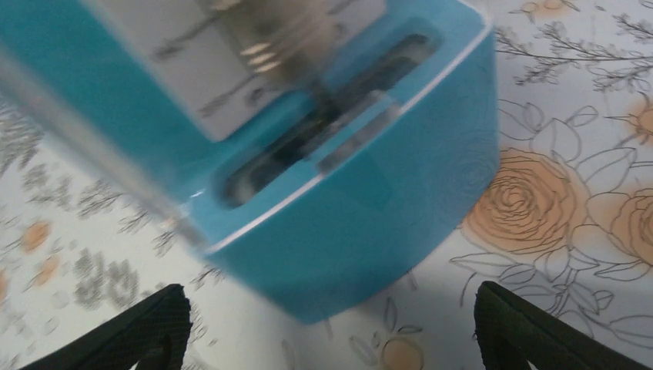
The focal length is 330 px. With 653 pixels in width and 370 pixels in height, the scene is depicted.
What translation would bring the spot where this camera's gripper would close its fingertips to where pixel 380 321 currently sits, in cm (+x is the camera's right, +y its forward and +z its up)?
(1.5, 1.5, -1.1)

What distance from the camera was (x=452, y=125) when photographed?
76 mm

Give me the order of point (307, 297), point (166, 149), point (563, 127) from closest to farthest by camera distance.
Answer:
1. point (166, 149)
2. point (307, 297)
3. point (563, 127)

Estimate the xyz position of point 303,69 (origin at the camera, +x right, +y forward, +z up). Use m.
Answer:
(-0.005, 0.064, 0.023)

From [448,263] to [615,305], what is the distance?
0.05 metres

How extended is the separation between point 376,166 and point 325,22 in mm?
29

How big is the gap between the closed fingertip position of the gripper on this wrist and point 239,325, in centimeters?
4.9

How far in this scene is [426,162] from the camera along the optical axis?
79mm

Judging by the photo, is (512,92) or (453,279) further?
(512,92)

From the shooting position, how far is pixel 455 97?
7.1 cm

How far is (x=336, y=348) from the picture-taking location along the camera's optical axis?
110mm

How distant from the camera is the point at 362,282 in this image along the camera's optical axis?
10.2 centimetres

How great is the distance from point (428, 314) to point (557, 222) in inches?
2.03

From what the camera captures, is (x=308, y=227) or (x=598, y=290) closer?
(x=308, y=227)

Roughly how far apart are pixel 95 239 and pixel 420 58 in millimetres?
175

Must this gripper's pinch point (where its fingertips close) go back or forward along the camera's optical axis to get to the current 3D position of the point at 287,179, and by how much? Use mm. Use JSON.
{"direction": "back", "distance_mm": 30}

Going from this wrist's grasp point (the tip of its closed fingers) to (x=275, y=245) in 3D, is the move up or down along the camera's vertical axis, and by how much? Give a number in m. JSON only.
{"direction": "up", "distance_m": 0.022}

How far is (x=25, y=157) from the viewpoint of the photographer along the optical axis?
8.35 inches

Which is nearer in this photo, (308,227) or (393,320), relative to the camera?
(308,227)

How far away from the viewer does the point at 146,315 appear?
0.251ft

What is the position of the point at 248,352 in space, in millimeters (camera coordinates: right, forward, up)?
(-29, 118, -59)

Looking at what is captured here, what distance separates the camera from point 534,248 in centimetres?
10.5

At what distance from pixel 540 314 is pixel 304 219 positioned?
55 mm

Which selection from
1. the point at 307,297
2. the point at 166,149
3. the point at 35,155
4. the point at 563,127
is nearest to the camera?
the point at 166,149

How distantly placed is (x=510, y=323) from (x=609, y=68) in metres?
0.11

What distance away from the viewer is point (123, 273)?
15.0 cm

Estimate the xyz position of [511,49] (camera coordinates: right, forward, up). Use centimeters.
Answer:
(7.8, 13.8, 5.8)
